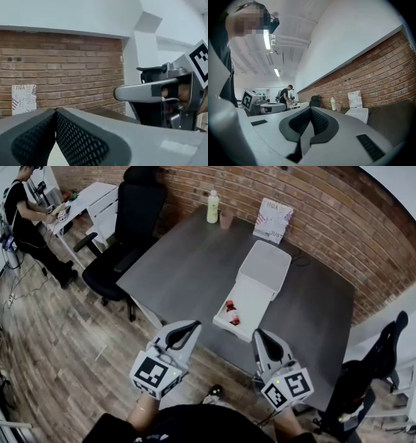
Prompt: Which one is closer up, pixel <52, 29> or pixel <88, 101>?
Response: Pixel <52, 29>

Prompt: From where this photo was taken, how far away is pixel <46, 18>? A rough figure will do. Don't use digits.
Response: Seventy centimetres

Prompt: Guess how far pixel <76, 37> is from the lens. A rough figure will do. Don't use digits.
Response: One hundred one centimetres

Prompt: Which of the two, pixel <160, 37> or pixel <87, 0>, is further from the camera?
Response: Pixel <160, 37>

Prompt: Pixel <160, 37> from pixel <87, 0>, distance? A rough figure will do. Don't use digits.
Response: One hundred twenty-two centimetres

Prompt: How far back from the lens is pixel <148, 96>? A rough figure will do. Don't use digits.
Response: Twenty-one centimetres

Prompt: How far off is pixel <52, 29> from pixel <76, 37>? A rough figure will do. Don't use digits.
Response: Twenty-nine centimetres

